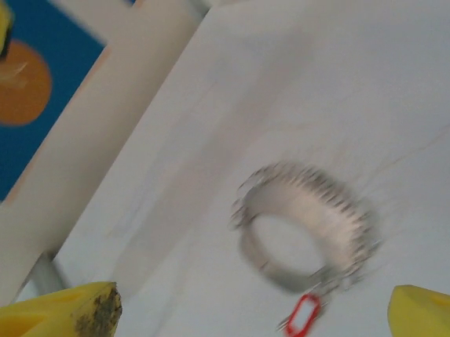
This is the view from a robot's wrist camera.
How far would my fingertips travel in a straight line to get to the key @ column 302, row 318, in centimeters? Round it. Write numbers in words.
twenty-four centimetres

